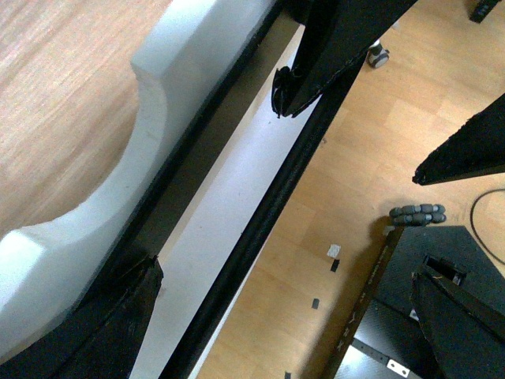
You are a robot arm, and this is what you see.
Query: Give me the width of the caster, please. Measure in inches. Answer in JSON.
Result: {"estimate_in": 2.2}
Query: Which is farther out, the caster or the long black bar handle? Answer in JSON.
Result: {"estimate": "caster"}
Query: What is the Euclidean distance between the caster at pixel [418, 214] and the long black bar handle at pixel [260, 229]? Measure in inches. Answer in JSON.
Result: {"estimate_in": 33.7}
